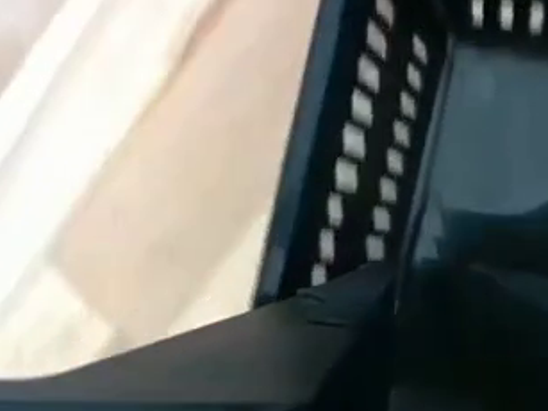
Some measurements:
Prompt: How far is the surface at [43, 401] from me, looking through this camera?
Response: about 4.0 centimeters

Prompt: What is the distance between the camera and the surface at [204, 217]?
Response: about 17.6 centimeters

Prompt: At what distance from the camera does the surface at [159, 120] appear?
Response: about 18.4 centimeters

